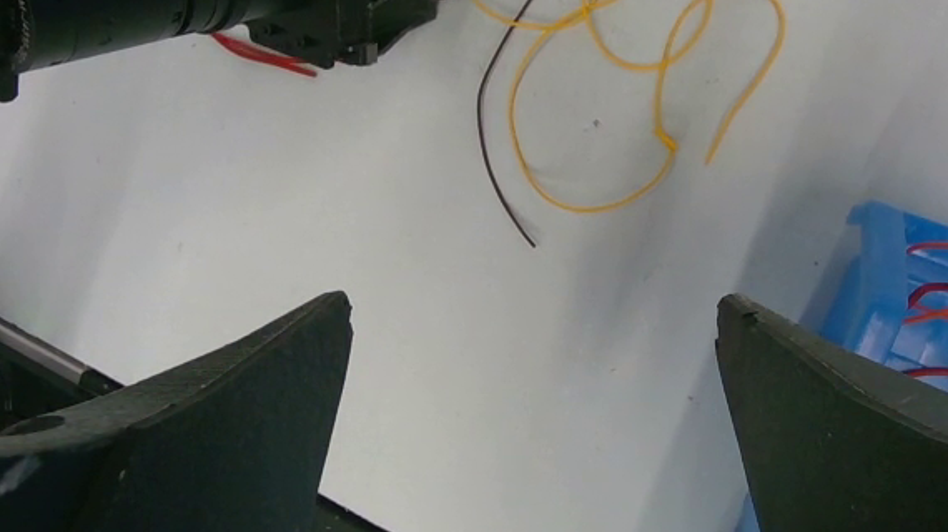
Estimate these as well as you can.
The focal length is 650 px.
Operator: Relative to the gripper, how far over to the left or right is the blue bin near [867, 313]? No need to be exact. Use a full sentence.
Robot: Relative to the jaws, the side-to-side position of the blue bin near [867, 313] is 4 inches right.
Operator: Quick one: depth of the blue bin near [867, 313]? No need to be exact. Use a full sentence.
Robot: The distance between the lens and the blue bin near [867, 313] is 8 inches.
